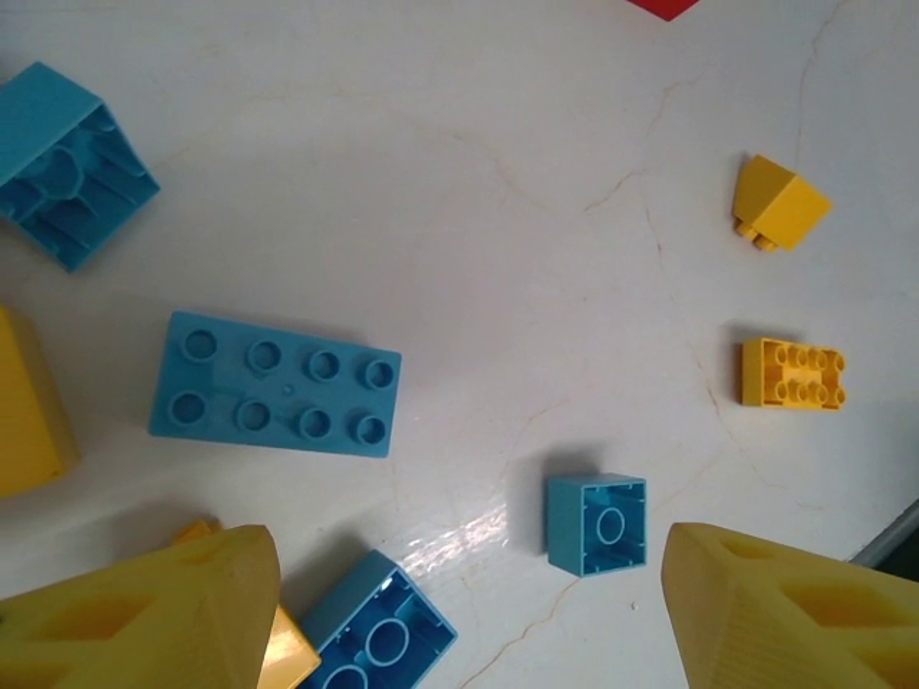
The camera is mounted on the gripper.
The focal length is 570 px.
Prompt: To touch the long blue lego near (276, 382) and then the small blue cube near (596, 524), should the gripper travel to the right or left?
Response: Right

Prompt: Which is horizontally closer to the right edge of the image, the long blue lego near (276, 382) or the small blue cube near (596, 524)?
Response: The small blue cube

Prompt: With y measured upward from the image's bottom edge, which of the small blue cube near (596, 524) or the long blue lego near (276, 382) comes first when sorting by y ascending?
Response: The small blue cube

